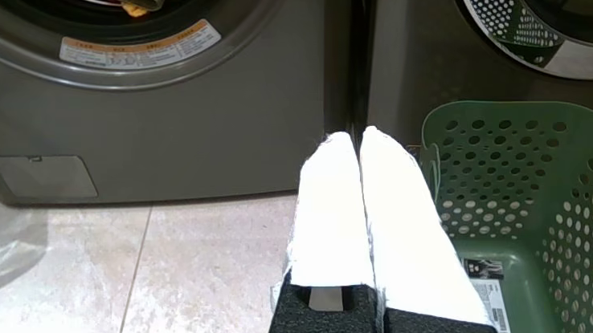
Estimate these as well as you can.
The estimated distance from the green perforated laundry basket located at x=570, y=238 to pixel x=493, y=87 is 261 mm.
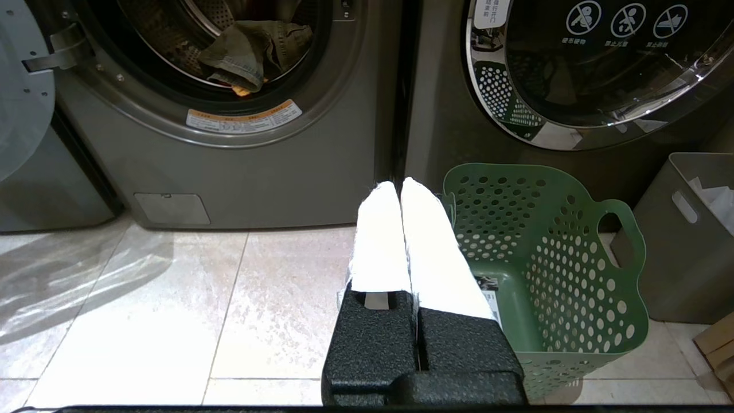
The estimated distance from the basket located at x=550, y=257 to pixel x=118, y=320 is 966 mm.
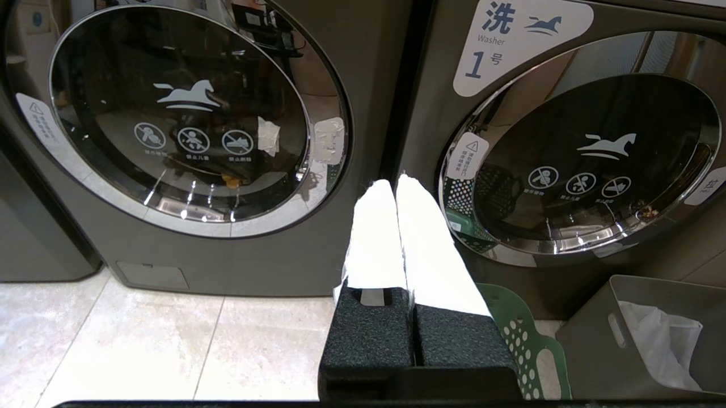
The estimated distance from pixel x=133, y=244 to the tiled floor located at x=114, y=335 is 278 mm.
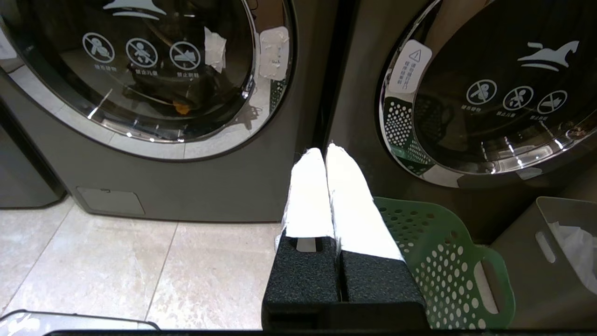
The estimated distance from the grey bin located at x=555, y=247 to pixel x=4, y=57 is 1195 mm.
